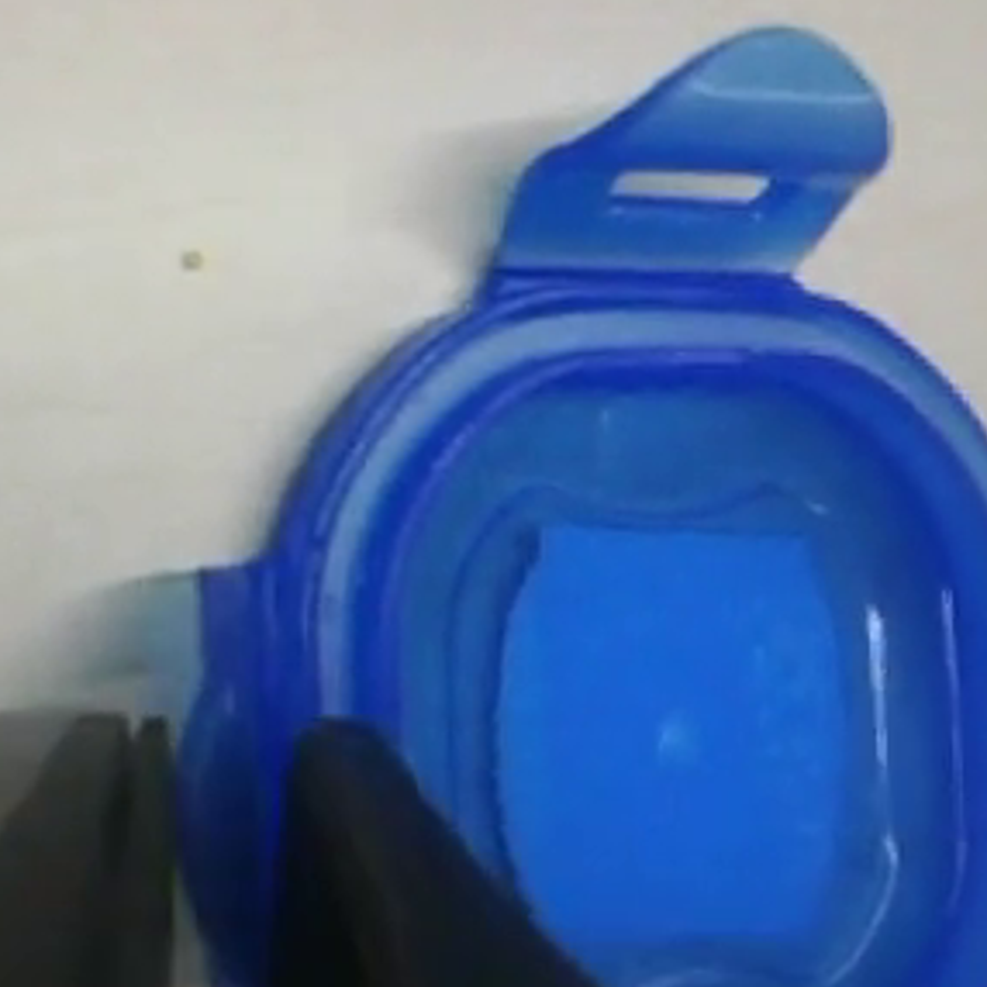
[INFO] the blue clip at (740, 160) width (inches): 1.1
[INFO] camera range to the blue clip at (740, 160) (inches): 5.7
